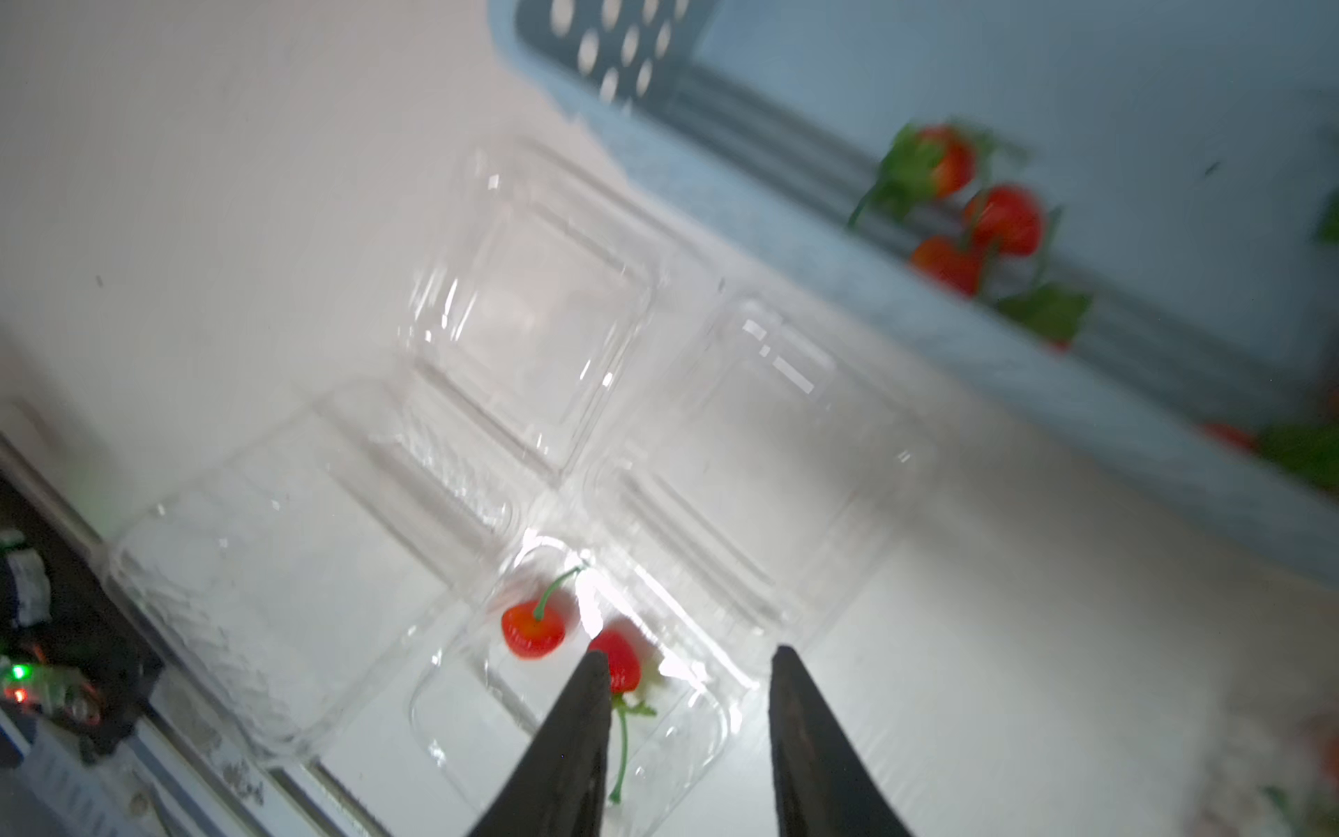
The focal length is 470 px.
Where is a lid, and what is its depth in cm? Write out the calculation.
Pixel: (537, 291)
Edge pixels: (476, 405), (587, 179)
Size in the image = √((587 − 476)² + (405 − 179)²) = 252 px
Actual size ≈ 10.8 cm
Depth = focal length × actual size ÷ size in the image = 470 × 10.8 ÷ 252 = 20.1 cm
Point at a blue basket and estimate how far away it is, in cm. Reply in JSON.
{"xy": [681, 94], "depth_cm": 19.9}
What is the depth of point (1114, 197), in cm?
16.6
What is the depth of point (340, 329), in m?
0.233
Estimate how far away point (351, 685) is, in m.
0.228
